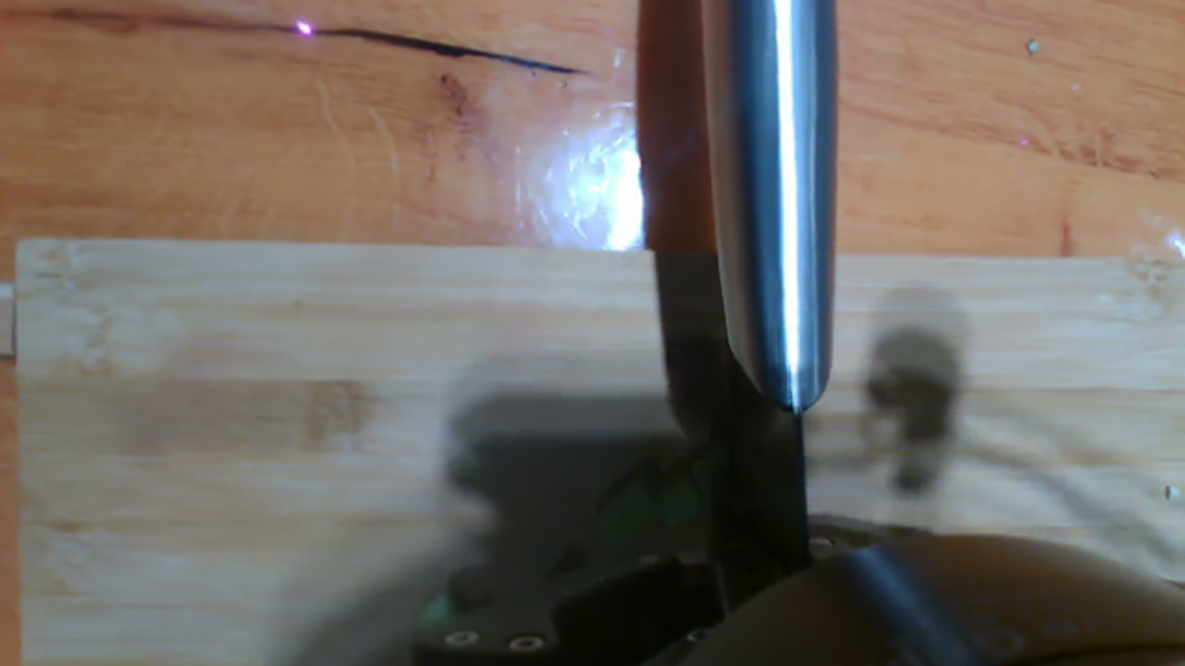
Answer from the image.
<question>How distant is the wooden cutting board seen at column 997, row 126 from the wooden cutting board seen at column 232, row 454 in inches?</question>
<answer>About 9.3 in.</answer>
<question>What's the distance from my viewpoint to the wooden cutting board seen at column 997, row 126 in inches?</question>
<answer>About 9.8 in.</answer>
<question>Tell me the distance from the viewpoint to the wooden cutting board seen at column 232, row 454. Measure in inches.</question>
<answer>About 8.8 in.</answer>
